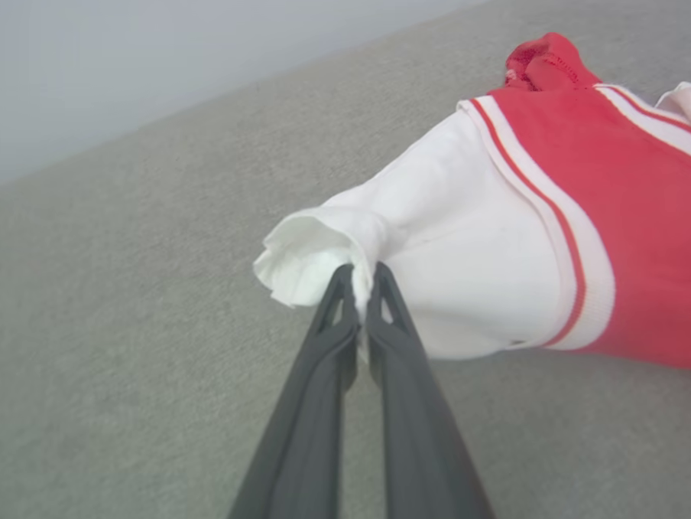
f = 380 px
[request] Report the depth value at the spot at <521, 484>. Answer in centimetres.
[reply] 15.2 cm
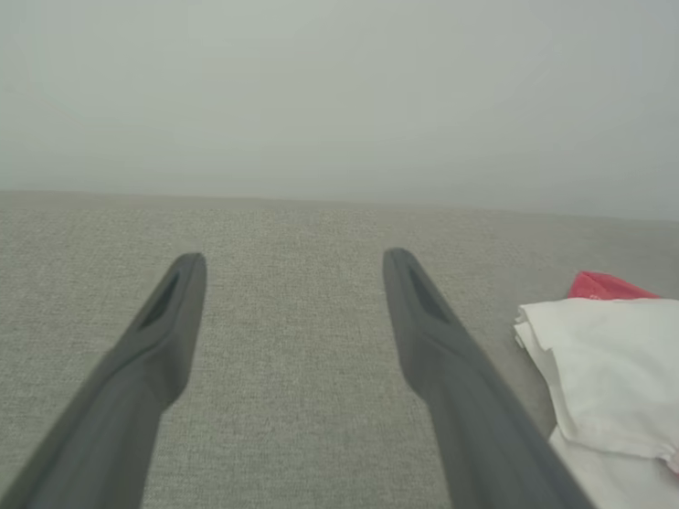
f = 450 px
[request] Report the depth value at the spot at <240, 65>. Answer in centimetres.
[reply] 49.6 cm
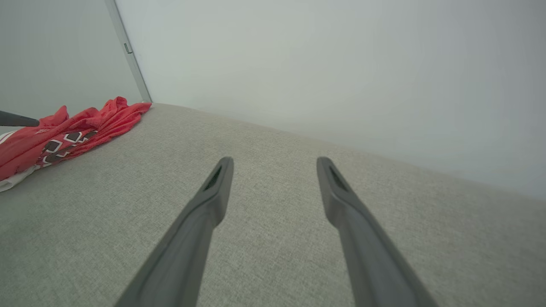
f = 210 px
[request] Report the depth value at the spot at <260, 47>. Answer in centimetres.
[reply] 49.4 cm
